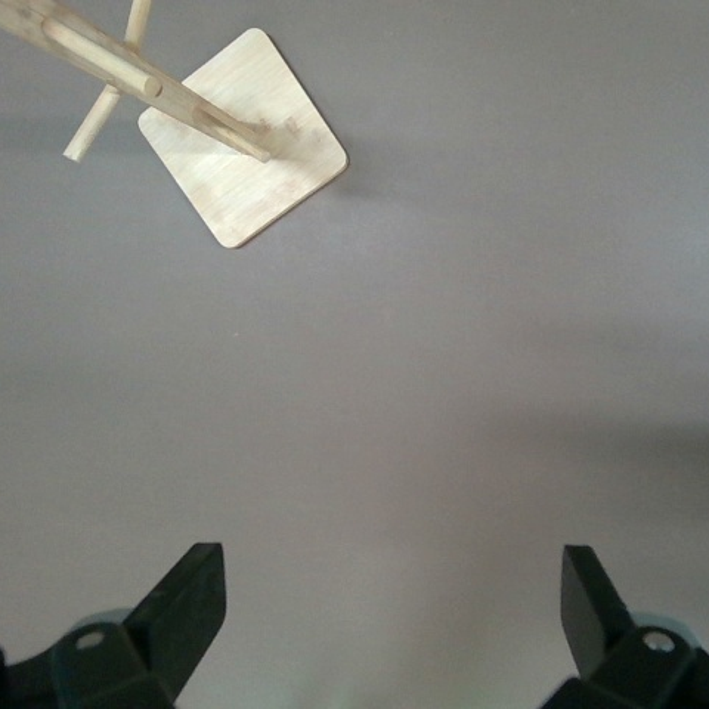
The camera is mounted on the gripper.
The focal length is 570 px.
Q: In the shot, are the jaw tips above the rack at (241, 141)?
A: No.
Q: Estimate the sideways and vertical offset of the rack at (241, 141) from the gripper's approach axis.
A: It's 6.0 in left and 8.7 in up.
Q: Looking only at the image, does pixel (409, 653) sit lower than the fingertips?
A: Yes.
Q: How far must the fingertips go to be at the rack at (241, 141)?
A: Estimated at 17.2 in.
